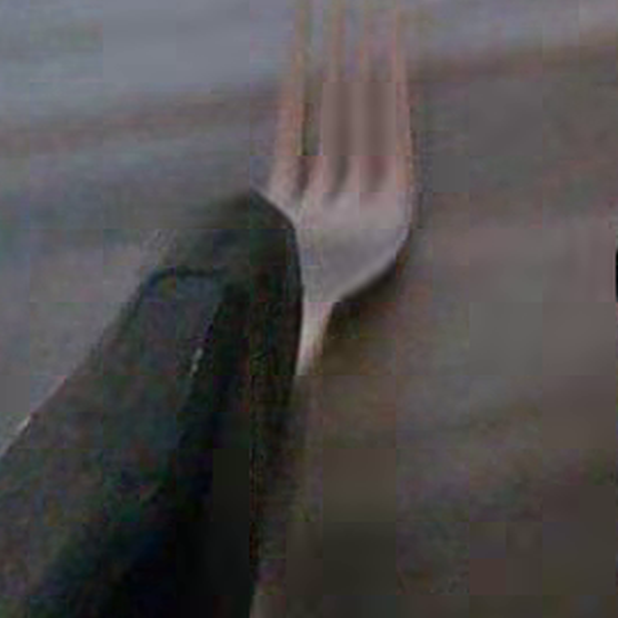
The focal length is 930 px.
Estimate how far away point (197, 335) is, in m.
0.069
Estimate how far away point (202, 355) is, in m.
0.068
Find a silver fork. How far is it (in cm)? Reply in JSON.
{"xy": [342, 181], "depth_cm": 14.5}
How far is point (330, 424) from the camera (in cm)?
11.2
